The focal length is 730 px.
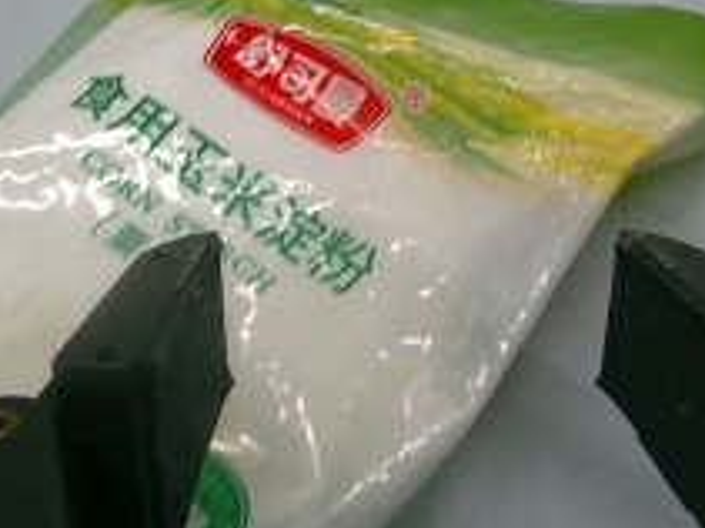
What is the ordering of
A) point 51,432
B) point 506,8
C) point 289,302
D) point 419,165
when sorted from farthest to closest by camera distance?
point 506,8
point 419,165
point 289,302
point 51,432

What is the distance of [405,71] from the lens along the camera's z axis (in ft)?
0.508

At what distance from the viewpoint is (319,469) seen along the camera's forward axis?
0.123m

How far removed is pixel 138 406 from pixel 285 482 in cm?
5.2

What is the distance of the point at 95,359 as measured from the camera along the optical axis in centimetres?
7.0

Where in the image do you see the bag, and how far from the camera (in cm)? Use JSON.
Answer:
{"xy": [339, 248], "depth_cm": 13.9}

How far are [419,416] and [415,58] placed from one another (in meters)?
0.076

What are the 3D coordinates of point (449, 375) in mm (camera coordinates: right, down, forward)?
(18, 20, 131)

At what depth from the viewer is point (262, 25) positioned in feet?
0.527

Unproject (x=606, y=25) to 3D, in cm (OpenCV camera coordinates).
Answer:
(5.8, -5.5, 16.4)

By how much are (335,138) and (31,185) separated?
2.47 inches

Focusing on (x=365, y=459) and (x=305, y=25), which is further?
(x=305, y=25)

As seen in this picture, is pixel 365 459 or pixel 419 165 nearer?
pixel 365 459

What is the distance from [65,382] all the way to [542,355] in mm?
98

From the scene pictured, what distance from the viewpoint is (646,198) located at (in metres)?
0.151

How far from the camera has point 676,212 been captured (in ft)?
0.486

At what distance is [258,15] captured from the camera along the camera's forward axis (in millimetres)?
162

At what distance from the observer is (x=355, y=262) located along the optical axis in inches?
5.42
